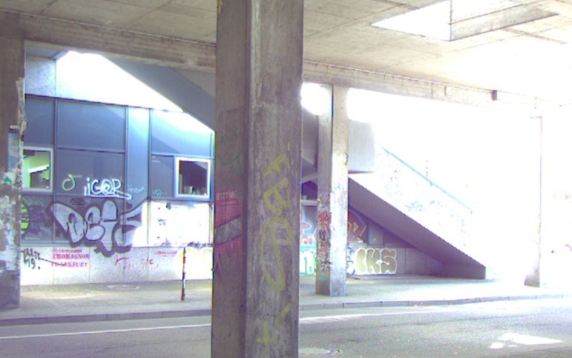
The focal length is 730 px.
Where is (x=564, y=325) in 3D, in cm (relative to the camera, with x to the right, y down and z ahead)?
(412, 210, 1099)

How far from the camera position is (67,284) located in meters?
15.4

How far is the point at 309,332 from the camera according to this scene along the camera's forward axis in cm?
986

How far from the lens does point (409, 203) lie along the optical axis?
1986cm

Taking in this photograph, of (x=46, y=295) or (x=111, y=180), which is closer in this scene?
(x=46, y=295)

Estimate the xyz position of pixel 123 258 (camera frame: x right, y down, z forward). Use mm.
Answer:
(-3879, 1819, 17092)

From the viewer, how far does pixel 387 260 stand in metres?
21.8

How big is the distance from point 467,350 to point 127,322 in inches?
202

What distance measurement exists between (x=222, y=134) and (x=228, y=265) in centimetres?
94

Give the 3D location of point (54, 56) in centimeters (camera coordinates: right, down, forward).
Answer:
(-520, -262, 1628)

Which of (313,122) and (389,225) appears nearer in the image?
(313,122)

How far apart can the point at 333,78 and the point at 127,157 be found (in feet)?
17.0

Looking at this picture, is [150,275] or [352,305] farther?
[150,275]

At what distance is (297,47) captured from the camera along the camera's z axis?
546 cm

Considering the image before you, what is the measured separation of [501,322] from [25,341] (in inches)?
274

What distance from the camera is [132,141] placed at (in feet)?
56.8

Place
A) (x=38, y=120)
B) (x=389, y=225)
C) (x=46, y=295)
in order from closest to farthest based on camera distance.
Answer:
(x=46, y=295), (x=38, y=120), (x=389, y=225)

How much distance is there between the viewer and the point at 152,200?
17516mm

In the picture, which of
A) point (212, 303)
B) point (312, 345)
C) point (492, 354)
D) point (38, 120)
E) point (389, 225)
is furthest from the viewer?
point (389, 225)

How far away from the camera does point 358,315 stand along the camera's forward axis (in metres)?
12.2

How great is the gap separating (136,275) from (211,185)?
12.3 m

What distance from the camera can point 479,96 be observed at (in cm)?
1892

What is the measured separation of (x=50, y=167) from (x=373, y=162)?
8.06 meters
